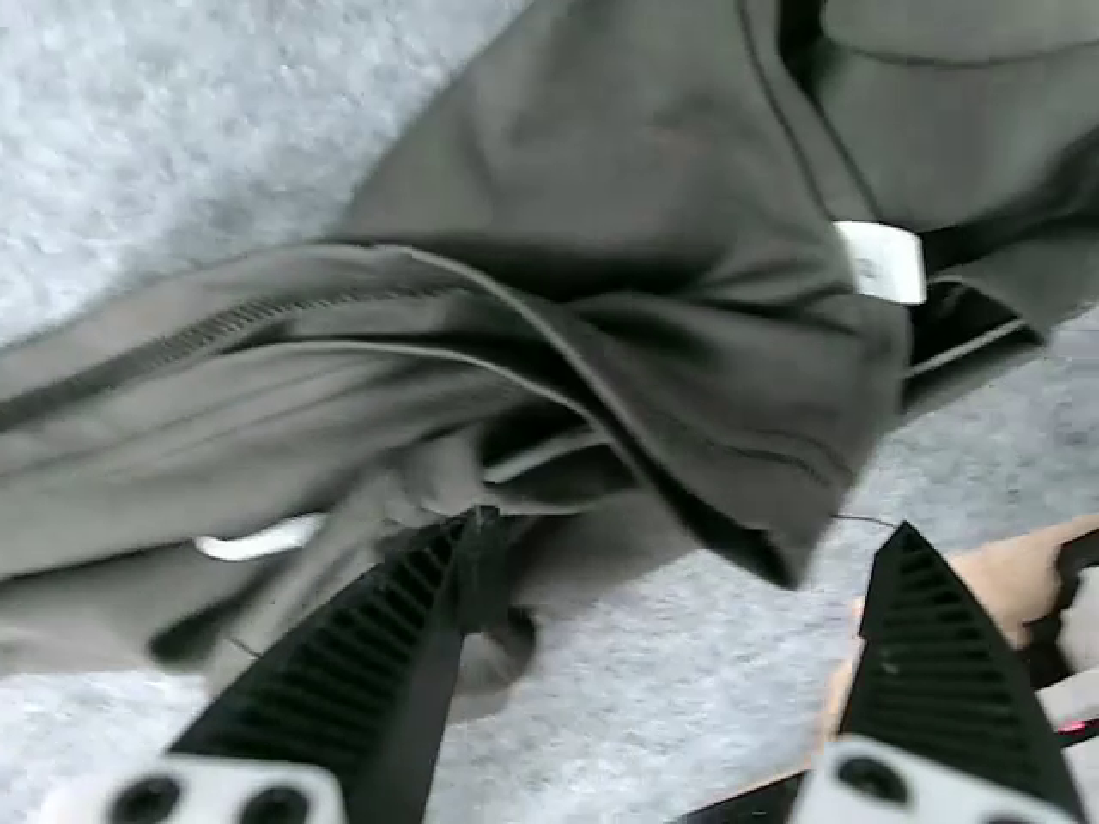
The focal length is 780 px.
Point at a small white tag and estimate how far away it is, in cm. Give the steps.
Pixel: (886, 253)
Opposite edges: (880, 224), (880, 297)
Size in the image = 297 - 224 = 73 px
Physical size ≈ 1.6 cm
Depth = focal length × physical size / size in the image = 780 × 1.6 / 73 = 17.1 cm
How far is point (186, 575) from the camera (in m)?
0.218
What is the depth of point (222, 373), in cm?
18.1
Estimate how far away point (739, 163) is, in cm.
16.5
